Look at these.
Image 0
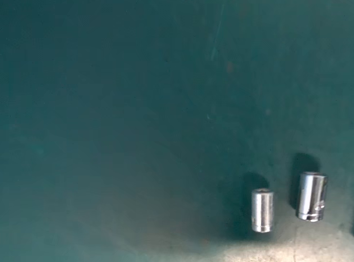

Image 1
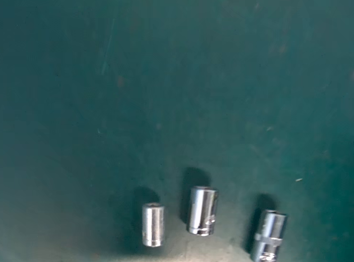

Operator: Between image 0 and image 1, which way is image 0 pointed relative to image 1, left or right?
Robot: Left.
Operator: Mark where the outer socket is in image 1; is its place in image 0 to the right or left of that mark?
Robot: Right.
